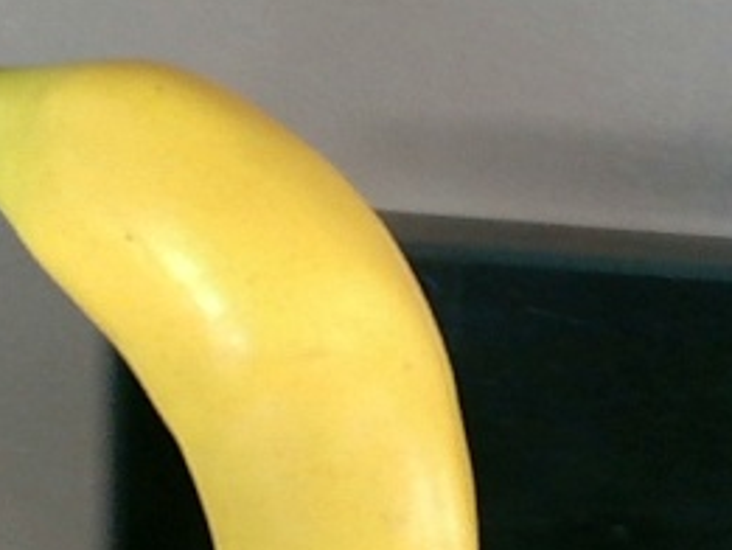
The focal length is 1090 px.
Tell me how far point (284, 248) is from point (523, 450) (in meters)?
0.270

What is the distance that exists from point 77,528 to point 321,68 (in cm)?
18.7

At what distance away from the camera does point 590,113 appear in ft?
1.191

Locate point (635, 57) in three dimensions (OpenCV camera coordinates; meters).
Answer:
(0.090, -0.073, 0.359)

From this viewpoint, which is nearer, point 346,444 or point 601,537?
point 346,444

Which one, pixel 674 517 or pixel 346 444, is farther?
pixel 674 517

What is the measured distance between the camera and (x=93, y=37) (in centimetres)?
36.3

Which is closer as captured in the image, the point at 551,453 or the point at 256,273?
the point at 256,273

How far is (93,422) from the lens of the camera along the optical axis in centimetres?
39.1

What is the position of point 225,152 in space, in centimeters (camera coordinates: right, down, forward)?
(-1.7, -1.5, 13.7)

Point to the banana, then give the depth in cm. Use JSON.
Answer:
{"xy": [279, 450], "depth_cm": 13.5}

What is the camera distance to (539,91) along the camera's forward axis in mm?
362

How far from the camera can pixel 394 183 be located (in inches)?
14.58

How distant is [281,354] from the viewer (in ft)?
0.434

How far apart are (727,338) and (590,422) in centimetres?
5.7

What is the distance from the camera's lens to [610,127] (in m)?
0.364

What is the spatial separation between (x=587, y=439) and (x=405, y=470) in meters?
0.263

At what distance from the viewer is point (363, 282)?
5.37 inches
